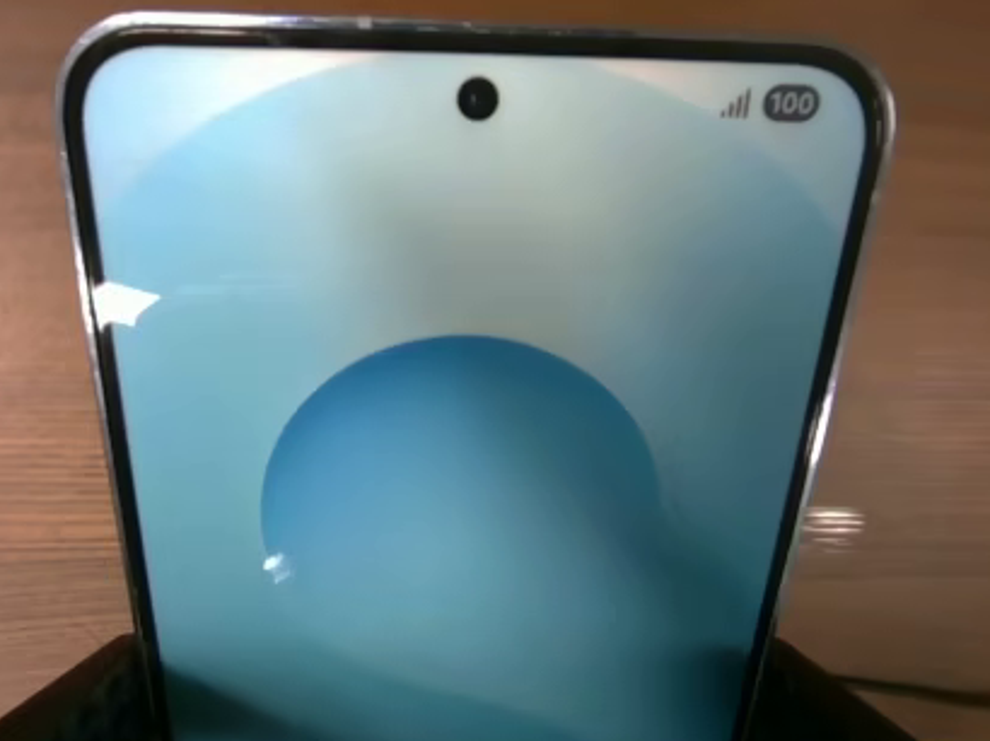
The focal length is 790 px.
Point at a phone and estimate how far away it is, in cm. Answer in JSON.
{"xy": [469, 244], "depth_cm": 7.2}
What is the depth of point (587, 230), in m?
0.072
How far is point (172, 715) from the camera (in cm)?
9.0
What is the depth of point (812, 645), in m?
0.294
